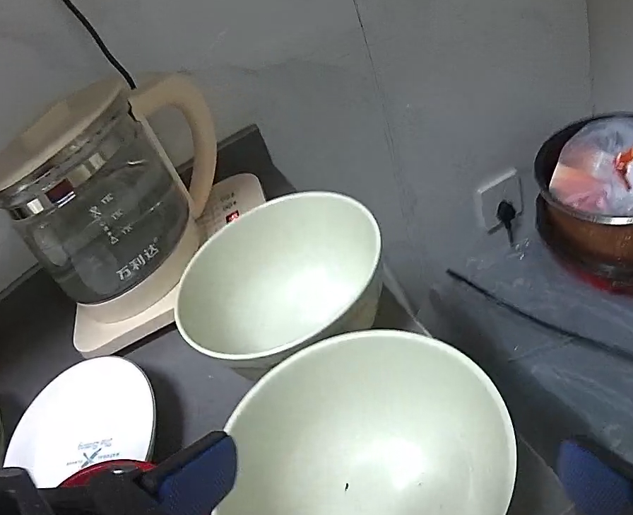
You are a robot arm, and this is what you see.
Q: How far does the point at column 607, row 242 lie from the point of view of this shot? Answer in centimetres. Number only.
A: 53.4
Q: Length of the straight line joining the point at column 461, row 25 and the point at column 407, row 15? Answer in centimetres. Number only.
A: 8.3
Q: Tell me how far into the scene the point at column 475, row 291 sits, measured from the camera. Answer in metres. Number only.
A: 0.644
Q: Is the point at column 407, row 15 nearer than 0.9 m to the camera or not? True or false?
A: true
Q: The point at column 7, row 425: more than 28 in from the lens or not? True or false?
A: false
